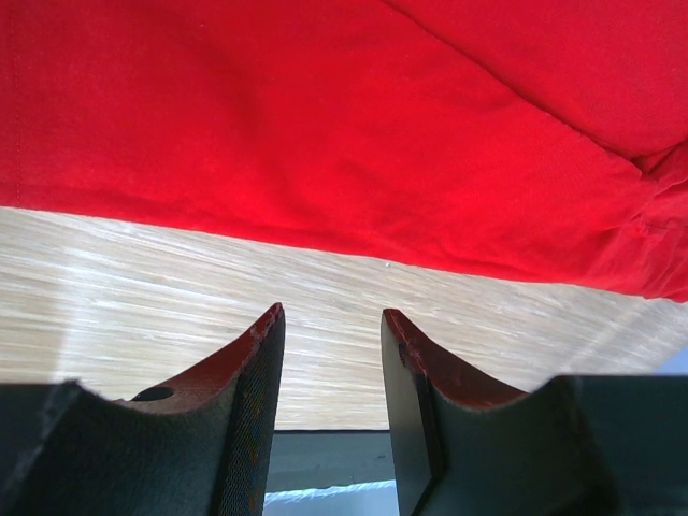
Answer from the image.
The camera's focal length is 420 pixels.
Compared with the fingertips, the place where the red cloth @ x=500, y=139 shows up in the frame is higher.
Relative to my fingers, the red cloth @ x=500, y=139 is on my right.
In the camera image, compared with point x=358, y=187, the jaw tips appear lower.
